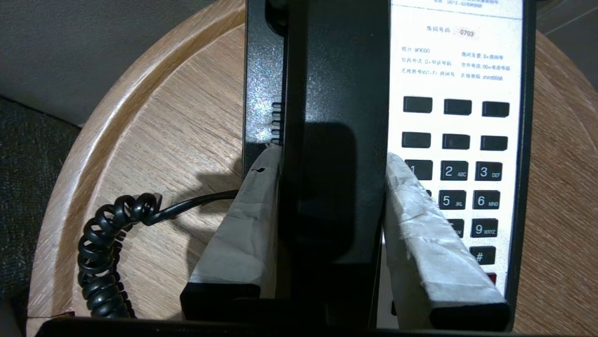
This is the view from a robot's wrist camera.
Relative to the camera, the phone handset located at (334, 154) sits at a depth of 9.1 cm.
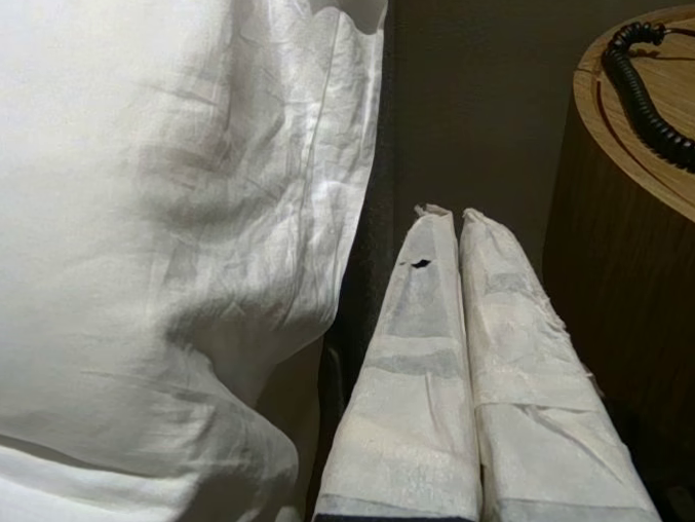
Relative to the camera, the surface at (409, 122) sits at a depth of 79.4 cm.
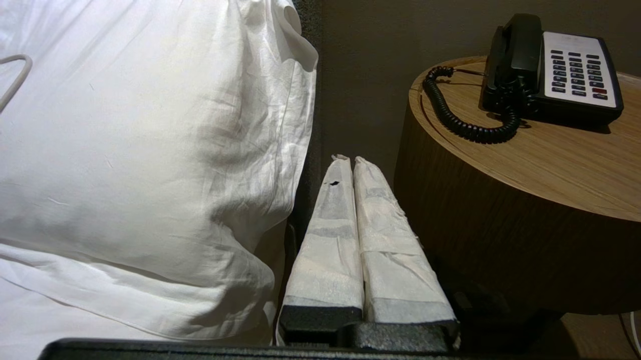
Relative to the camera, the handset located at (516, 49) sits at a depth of 42.3 cm.
